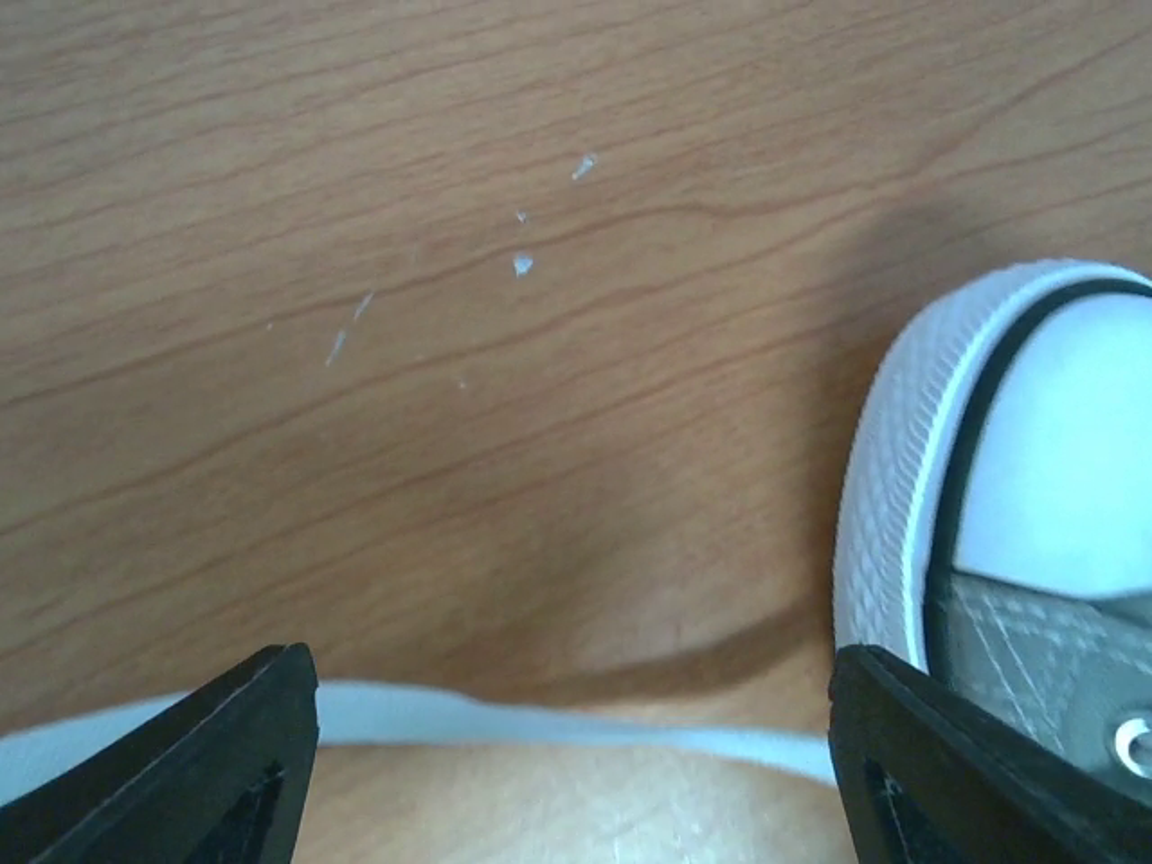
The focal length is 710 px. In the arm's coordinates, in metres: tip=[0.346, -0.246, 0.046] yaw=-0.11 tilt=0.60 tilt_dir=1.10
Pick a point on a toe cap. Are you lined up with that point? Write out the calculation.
Toe cap: pixel (1062, 450)
Where the gripper would land if lowered vertically: (529, 644)
Gap right in the image ≈ 0.081 m
Gap up in the image ≈ 0.034 m
Image right, in the arm's axes = (cos(yaw), sin(yaw)) = (cos(-0.11), sin(-0.11)) = (0.994, -0.110)
Image up, in the arm's axes = (-sin(yaw), cos(yaw)) = (0.110, 0.994)
Move = gap right · image right + gap up · image up = 0.081 · (0.994, -0.110) + 0.034 · (0.110, 0.994) = (0.084, 0.025) m
New position = tip + move = (0.346, -0.246) + (0.084, 0.025) = (0.430, -0.221) m
Length of the move = √(0.084² + 0.025²) = 0.088 m
Lined up (within 0.02 m)? 0.088 ≥ 0.02, so no
